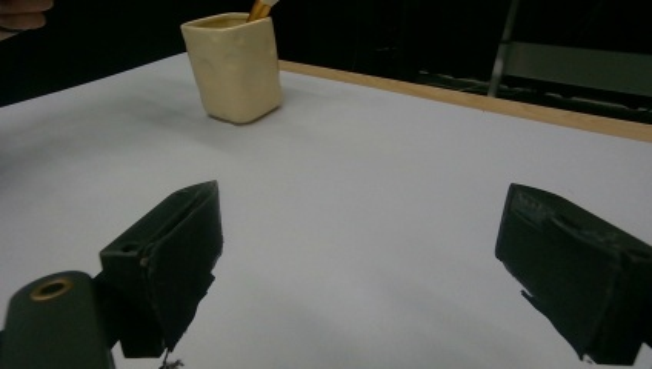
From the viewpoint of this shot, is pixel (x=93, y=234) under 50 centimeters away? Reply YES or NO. YES
